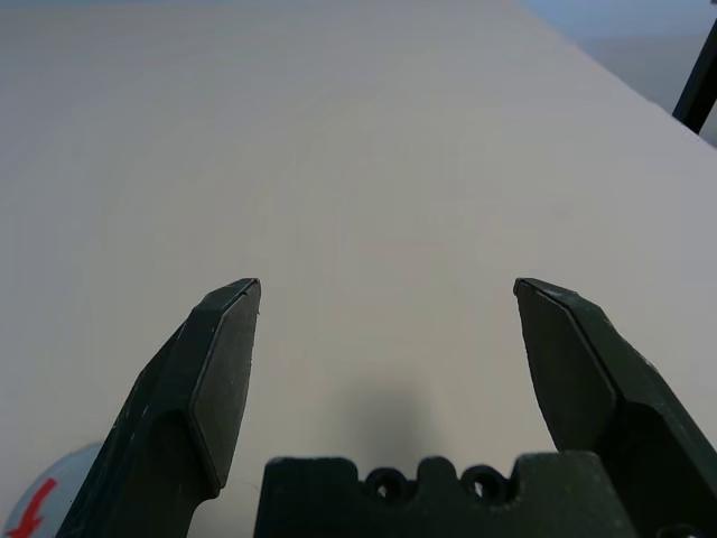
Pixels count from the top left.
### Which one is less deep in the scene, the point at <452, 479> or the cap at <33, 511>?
the point at <452, 479>

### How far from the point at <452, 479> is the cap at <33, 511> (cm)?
16.0 cm

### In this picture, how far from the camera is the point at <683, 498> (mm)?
66 mm

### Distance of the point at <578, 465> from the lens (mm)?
60 mm

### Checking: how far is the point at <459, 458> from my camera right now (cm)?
15.6 cm

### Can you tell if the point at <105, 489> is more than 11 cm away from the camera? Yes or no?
no

